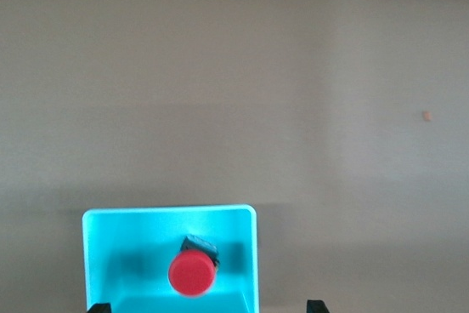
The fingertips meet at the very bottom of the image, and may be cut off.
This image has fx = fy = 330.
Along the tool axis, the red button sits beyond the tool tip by 3.6 inches.
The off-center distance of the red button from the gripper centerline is 0.8 inches left.
